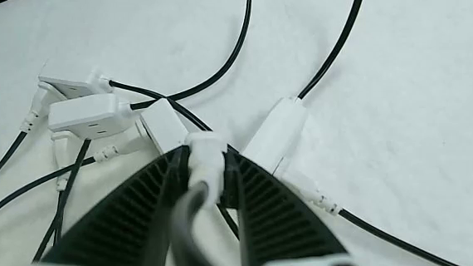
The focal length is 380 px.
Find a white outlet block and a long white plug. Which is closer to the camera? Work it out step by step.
White outlet block: at (90, 115), depth ≈ 24.4 cm
Long white plug: at (279, 134), depth ≈ 21.2 cm
Compare the depths: 21.2 < 24.4
Closer: long white plug
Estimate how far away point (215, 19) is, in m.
0.299
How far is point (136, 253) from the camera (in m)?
0.086
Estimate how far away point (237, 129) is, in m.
0.244
